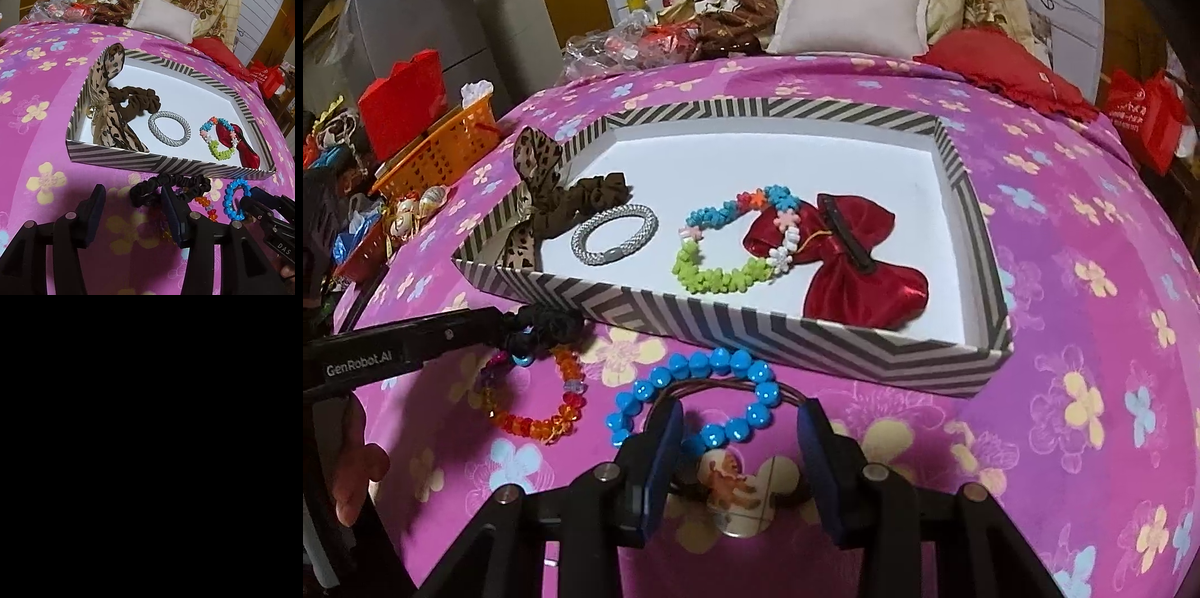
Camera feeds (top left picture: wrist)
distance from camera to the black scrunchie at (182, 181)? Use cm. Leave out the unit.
14.3

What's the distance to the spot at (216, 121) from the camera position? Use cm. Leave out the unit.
23.1

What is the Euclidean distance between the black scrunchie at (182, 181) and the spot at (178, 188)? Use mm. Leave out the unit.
10

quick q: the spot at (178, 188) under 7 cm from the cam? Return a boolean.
false

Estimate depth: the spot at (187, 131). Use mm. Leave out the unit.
195

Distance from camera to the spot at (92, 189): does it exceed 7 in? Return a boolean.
false

